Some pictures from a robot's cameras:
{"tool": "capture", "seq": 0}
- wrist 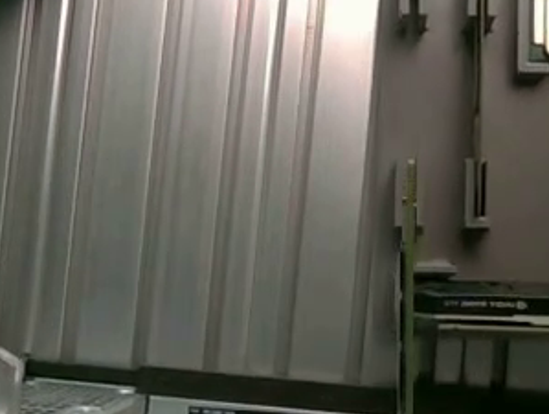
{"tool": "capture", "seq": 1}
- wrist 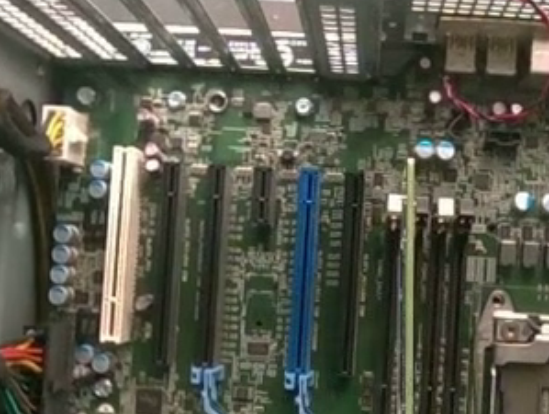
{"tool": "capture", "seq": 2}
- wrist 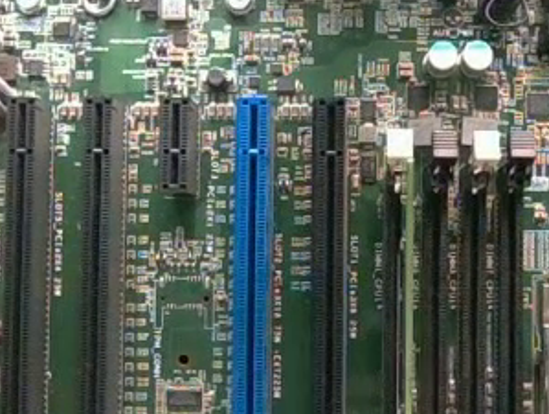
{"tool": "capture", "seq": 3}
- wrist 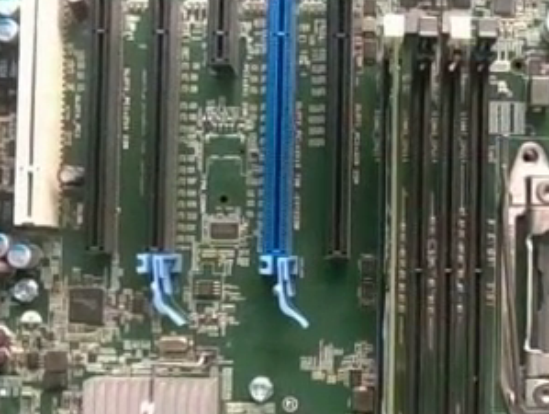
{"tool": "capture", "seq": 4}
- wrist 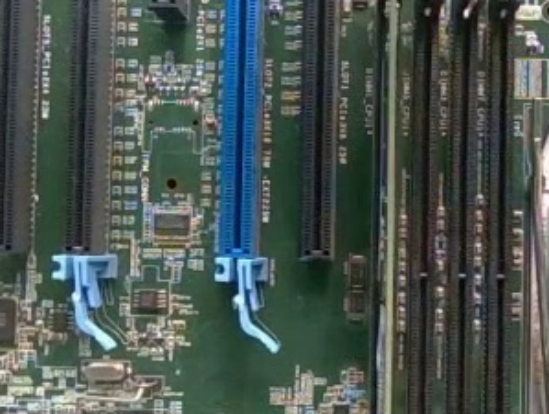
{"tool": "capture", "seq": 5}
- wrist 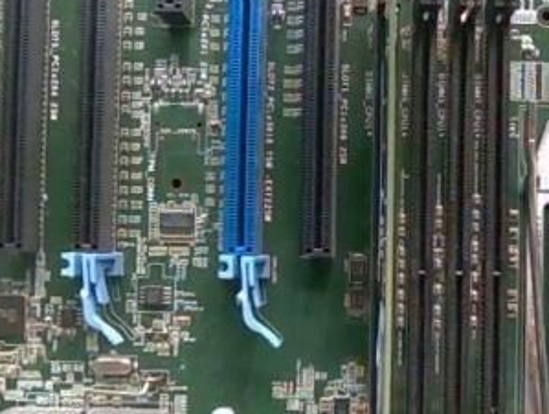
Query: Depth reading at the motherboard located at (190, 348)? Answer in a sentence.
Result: Relative to the camera, the motherboard located at (190, 348) sits at a depth of 20.4 centimeters.
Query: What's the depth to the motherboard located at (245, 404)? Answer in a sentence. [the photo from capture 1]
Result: The motherboard located at (245, 404) is at a depth of 32.8 centimeters.
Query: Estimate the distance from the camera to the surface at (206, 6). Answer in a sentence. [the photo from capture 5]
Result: Measured from the camera, the surface at (206, 6) is 21.1 centimeters away.
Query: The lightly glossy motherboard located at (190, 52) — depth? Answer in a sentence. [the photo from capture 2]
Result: The z-distance from the camera to the lightly glossy motherboard located at (190, 52) is 20.9 centimeters.
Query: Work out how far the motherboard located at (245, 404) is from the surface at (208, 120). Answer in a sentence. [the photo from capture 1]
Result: The straight-line distance between the motherboard located at (245, 404) and the surface at (208, 120) is 13.1 centimeters.
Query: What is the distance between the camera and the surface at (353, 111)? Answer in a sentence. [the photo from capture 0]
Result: The range from the camera to the surface at (353, 111) is 40.4 centimeters.
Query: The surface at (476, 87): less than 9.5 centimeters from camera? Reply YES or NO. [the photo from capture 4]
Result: NO
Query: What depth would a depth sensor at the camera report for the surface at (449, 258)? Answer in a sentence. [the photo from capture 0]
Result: From where the picture was taken, the surface at (449, 258) is about 37.9 centimeters away.
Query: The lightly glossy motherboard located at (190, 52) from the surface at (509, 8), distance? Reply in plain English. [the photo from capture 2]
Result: Straight-line distance, the lightly glossy motherboard located at (190, 52) to the surface at (509, 8): 8.9 centimeters.
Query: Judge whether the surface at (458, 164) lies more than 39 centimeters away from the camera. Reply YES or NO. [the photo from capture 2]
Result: NO
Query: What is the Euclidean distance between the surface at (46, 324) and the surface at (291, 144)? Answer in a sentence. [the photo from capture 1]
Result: Measured point to point, the surface at (46, 324) and the surface at (291, 144) are 13.2 centimeters apart.
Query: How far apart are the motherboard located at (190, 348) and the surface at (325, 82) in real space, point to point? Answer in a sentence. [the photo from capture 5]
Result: Taking depth into account, the motherboard located at (190, 348) and the surface at (325, 82) are 8.3 centimeters apart.
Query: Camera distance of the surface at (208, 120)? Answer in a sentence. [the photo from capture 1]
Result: The distance from the camera to the surface at (208, 120) is 34.3 centimeters.
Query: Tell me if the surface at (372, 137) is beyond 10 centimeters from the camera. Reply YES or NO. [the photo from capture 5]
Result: YES
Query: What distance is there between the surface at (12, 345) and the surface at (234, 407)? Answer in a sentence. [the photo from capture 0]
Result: Going straight from the surface at (12, 345) to the surface at (234, 407) covers 13.1 centimeters.
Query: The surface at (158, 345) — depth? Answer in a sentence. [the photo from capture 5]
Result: Along the camera's viewing axis, the surface at (158, 345) is 20.5 centimeters out.
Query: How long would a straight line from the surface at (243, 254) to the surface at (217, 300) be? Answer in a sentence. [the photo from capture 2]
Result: The surface at (217, 300) lies at a distance from the surface at (243, 254) of about 1.7 centimeters.
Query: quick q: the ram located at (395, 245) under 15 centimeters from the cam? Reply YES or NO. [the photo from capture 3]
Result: NO
